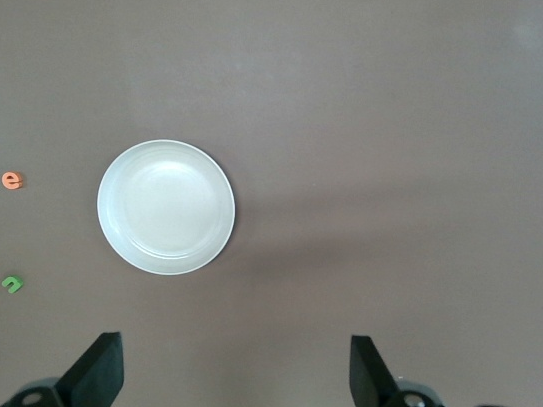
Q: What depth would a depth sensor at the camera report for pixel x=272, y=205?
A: about 581 mm
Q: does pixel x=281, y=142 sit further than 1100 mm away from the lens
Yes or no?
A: no
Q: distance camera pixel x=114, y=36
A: about 535 mm
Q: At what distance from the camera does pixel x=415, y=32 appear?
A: about 537 mm
